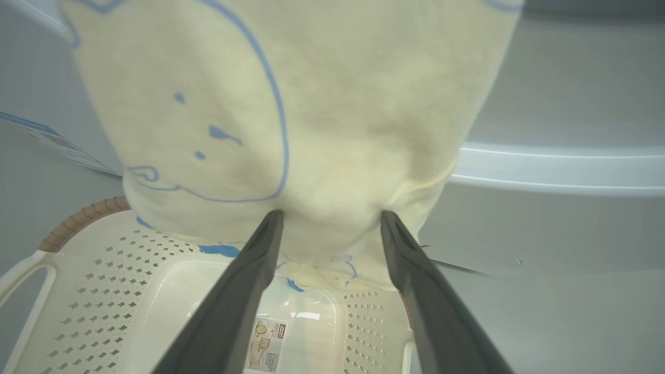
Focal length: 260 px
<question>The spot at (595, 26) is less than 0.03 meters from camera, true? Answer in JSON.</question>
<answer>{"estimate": false}</answer>
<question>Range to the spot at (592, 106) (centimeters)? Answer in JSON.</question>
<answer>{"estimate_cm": 9.8}</answer>
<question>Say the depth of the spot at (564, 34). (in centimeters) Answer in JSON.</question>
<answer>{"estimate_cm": 7.9}</answer>
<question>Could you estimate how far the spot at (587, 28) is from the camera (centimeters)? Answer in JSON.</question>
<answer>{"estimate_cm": 7.7}</answer>
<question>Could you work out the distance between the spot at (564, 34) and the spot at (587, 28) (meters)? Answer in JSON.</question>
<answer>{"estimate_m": 0.006}</answer>
